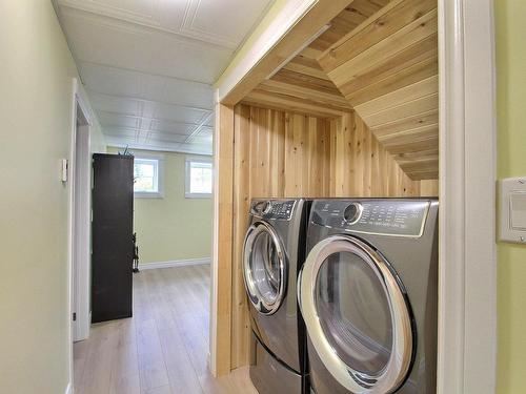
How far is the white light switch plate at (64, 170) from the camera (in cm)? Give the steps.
Opposite edges: (65, 158), (64, 183)
True span ≈ 14.1 cm
Apparent span = sqrt((65 - 64)^2 + (183 - 158)^2) = 25 px
Focal length ≈ 270 px
Distance from the camera = focal length * true span / apparent span = 270 * 14.1 / 25 = 152.3 cm
